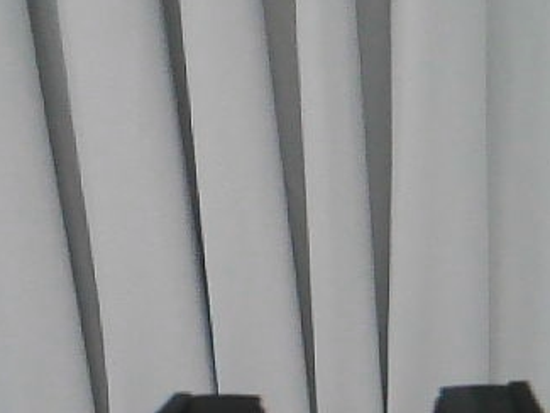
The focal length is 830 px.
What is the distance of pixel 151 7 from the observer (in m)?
0.64

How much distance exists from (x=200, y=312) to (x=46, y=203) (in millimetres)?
150

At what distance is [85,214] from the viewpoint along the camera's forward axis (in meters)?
0.69

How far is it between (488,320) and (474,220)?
3.60 inches

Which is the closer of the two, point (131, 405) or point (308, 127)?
point (308, 127)

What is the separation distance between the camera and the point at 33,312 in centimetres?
70.6

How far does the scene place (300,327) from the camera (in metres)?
0.70

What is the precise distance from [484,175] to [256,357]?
0.24 m

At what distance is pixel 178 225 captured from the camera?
0.68 m

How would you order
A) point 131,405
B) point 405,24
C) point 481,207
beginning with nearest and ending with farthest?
1. point 405,24
2. point 481,207
3. point 131,405

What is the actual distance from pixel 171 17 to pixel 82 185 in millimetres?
152

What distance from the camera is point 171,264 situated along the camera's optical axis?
685mm

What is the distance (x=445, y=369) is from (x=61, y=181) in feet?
1.17

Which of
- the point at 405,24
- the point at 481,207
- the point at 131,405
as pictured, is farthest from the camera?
the point at 131,405

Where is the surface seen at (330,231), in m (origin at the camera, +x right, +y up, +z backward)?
(0.045, -0.020, -0.668)

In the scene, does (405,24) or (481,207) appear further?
(481,207)

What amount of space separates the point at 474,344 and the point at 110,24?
0.39 metres

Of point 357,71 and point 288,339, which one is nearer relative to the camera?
point 357,71

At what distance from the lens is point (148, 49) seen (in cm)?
64.9

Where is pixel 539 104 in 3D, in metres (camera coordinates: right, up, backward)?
(0.214, 0.083, -0.665)

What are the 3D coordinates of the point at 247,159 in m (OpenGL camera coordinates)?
(-0.021, 0.036, -0.657)

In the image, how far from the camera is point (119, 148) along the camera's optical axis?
2.185 ft

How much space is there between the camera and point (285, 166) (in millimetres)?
668
